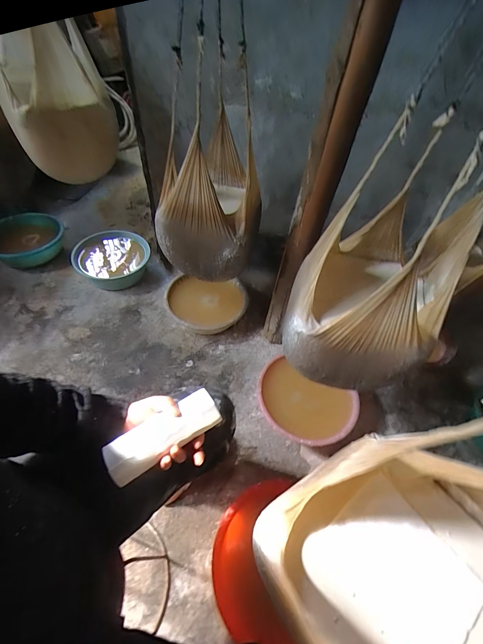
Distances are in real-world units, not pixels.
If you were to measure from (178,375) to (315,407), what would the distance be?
1.854 feet

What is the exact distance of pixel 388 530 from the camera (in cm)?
43.1

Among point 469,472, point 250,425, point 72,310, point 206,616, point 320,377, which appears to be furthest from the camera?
point 72,310

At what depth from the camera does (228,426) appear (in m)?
0.599

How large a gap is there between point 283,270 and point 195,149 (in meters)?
0.541

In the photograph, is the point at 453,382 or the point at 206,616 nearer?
the point at 206,616

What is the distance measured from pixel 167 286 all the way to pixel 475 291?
4.016 feet

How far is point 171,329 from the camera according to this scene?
4.405ft

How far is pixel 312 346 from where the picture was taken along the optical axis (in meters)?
0.656

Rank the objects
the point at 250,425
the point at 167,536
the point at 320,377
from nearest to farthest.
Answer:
1. the point at 320,377
2. the point at 167,536
3. the point at 250,425

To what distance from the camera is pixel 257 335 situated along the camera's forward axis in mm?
1379

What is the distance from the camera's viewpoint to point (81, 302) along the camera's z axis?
4.792 ft

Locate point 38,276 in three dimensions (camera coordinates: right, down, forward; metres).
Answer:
(-1.088, -0.242, 1.597)

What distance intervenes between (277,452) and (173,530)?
0.415 metres

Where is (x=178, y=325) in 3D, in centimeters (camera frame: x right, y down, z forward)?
(-28.3, 1.8, 133.2)

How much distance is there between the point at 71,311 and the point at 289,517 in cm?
136.0

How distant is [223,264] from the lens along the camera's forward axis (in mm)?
949

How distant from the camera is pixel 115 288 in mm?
1491

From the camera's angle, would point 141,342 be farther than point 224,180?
Yes

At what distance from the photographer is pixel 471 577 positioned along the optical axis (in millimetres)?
391

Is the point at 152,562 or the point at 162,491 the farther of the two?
the point at 152,562

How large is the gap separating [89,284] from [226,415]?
1.230 meters

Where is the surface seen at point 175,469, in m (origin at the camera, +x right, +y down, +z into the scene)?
(-0.120, 0.269, 0.540)
